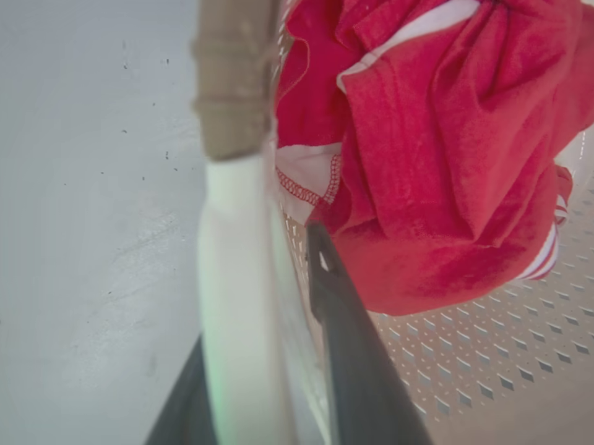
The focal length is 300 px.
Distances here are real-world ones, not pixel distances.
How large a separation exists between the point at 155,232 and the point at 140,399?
0.487ft

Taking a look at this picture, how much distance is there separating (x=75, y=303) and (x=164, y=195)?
0.345 feet

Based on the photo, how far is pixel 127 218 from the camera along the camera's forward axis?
0.212 metres

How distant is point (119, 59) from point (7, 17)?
0.228 feet

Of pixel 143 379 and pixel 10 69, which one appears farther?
pixel 143 379

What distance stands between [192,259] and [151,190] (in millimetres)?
57

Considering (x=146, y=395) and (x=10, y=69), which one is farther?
(x=146, y=395)

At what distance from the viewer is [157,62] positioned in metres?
0.187

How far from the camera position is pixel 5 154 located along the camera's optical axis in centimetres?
19.1

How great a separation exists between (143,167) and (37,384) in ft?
0.657

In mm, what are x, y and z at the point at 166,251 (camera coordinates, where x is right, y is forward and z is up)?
(-95, 221, -21)

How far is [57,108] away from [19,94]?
24mm

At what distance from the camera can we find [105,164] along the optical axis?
202mm

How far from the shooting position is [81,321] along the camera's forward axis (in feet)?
0.739

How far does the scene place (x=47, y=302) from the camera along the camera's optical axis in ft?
0.719

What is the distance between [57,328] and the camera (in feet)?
0.740

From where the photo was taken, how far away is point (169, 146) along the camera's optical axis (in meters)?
0.204

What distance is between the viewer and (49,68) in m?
0.181

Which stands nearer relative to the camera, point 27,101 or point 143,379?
point 27,101

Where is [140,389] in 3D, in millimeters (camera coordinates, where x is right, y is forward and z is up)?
(-129, 250, -138)

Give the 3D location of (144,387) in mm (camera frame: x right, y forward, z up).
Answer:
(-125, 249, -136)
